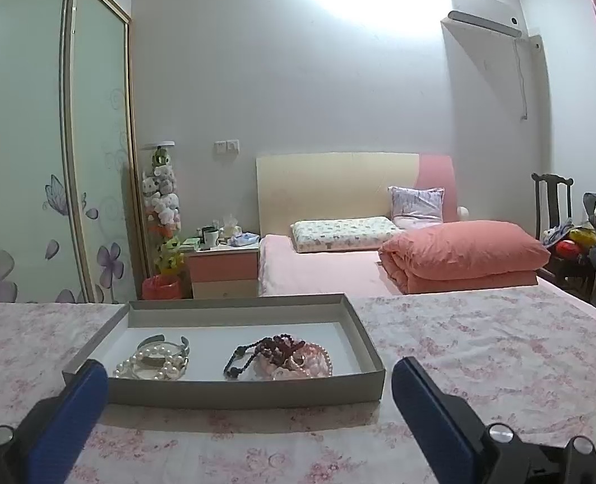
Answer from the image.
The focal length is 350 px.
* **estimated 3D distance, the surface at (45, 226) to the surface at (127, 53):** 1.60 metres
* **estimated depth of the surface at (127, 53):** 2.07 metres
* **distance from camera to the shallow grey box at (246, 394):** 0.29 metres
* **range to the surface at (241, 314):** 0.48 metres
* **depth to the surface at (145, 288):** 2.06 metres
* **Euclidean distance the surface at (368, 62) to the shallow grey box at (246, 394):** 2.57 metres
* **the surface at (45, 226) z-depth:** 1.23 metres
